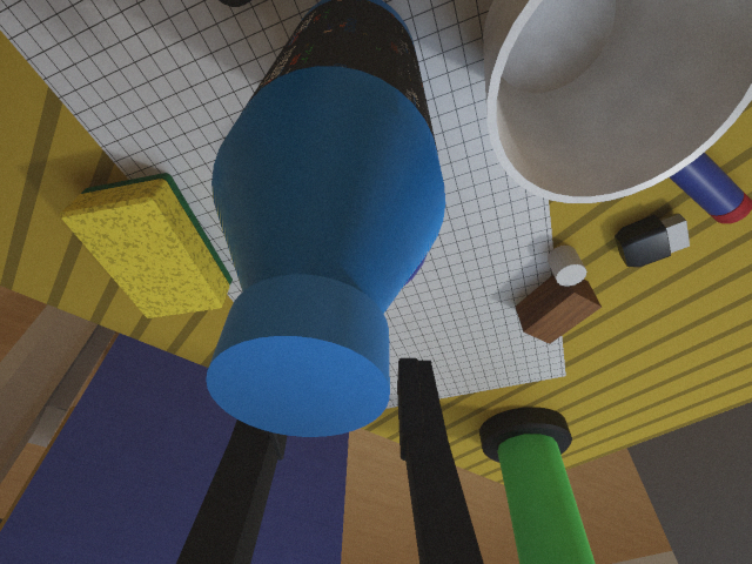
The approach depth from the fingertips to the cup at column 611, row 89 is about four inches.
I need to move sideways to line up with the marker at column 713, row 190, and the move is eight inches right.
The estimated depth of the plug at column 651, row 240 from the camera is ten inches.
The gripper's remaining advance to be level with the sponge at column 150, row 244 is four inches.
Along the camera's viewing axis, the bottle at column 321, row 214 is three inches out.
